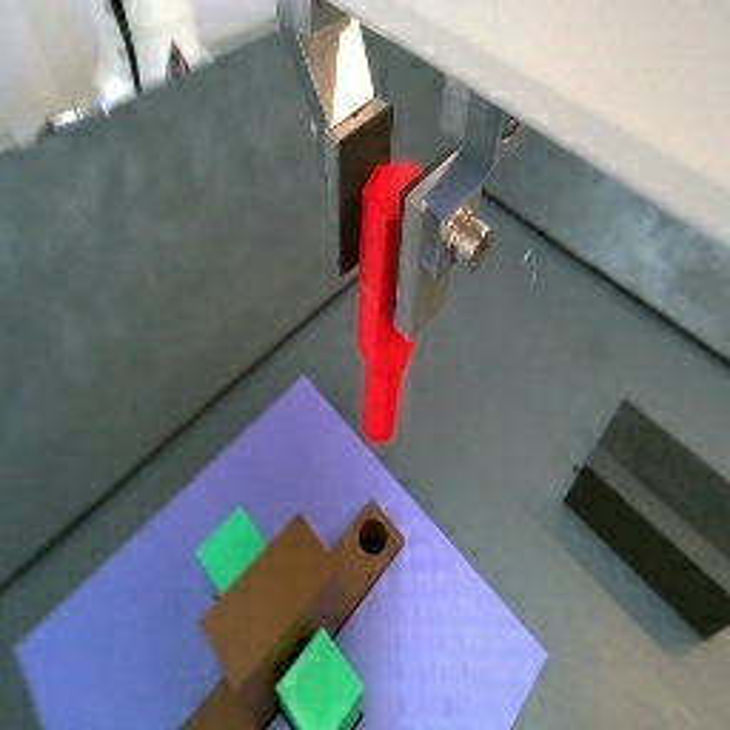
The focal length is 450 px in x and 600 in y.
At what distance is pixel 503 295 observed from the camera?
1.660ft

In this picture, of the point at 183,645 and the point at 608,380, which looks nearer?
the point at 183,645

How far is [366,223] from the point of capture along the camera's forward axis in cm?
13.7

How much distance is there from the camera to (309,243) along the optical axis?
471mm

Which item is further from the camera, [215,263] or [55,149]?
[215,263]

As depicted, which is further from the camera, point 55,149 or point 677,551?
point 55,149

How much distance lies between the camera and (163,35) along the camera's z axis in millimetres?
484

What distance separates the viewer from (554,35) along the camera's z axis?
62 mm

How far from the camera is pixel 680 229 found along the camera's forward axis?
484 mm

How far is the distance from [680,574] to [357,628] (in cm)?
24.0

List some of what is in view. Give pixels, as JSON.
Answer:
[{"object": "fixture", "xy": [662, 514]}]

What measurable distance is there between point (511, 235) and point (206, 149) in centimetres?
36.6

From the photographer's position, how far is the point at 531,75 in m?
0.066

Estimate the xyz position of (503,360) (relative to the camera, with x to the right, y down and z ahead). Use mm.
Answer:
(151, -6, 459)

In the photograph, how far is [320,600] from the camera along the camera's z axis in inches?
8.68

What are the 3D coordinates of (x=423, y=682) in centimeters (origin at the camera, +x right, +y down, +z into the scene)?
(4.0, 14.0, 26.3)

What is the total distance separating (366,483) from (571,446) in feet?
0.689

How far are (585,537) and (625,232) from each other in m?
0.290
